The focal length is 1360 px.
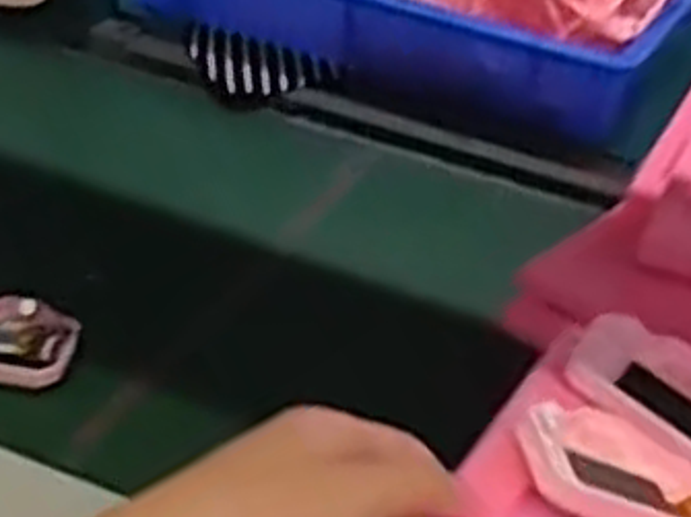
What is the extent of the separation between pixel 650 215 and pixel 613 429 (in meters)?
0.215

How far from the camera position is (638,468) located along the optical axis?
0.540 meters

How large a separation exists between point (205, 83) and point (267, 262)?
0.827 ft

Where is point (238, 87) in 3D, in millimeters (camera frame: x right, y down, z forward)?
(-79, -127, 1014)

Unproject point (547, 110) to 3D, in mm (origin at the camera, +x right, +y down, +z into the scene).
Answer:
(144, -106, 965)

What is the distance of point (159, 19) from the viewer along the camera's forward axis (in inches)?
41.93

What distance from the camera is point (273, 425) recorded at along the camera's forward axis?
1.559ft

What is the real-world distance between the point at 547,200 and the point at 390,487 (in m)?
0.500

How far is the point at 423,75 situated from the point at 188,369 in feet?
1.023

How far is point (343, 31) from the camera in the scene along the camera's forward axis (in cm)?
101.2

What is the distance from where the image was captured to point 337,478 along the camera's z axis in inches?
17.98

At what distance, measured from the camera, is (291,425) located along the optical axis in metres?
0.475

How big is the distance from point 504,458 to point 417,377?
1.103 ft

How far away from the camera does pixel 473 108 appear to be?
100.5 centimetres

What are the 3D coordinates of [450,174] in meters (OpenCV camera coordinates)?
(0.072, -0.057, 0.924)

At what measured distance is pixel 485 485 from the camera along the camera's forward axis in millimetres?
498

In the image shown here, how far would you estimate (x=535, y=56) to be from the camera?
0.947 metres

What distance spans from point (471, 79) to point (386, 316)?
23.2 centimetres
